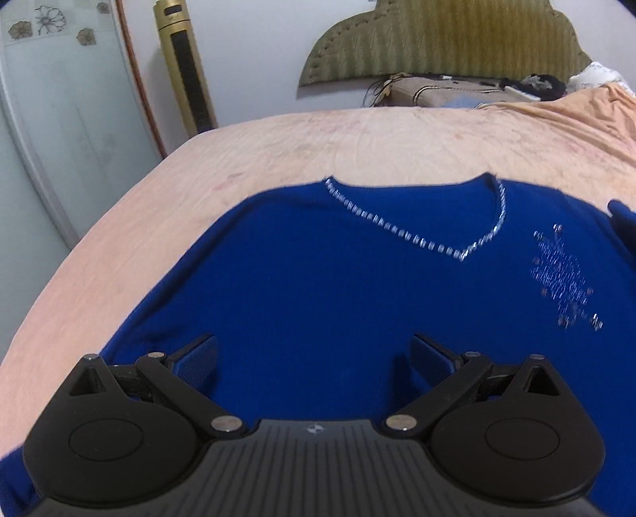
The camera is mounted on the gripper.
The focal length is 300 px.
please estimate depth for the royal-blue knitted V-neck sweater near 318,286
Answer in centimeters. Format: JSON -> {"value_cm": 21.4}
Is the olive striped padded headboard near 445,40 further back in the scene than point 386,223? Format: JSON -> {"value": true}
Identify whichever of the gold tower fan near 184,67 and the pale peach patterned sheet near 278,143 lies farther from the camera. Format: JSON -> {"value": "gold tower fan"}
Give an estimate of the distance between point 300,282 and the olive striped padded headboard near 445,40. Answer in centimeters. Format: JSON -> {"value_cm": 148.4}
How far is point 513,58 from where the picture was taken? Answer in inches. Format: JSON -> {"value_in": 41.1}
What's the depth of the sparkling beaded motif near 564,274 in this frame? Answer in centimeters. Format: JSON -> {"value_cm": 18.5}
